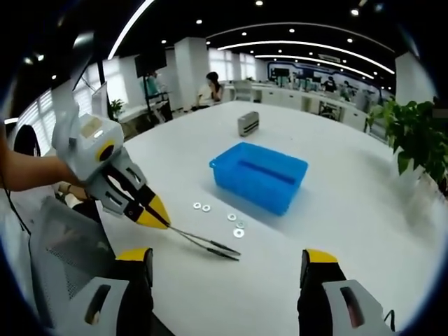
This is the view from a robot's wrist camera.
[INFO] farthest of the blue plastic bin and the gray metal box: the gray metal box
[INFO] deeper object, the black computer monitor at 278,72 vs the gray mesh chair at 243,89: the black computer monitor
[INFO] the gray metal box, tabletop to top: 7 cm
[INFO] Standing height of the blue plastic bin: 5 cm
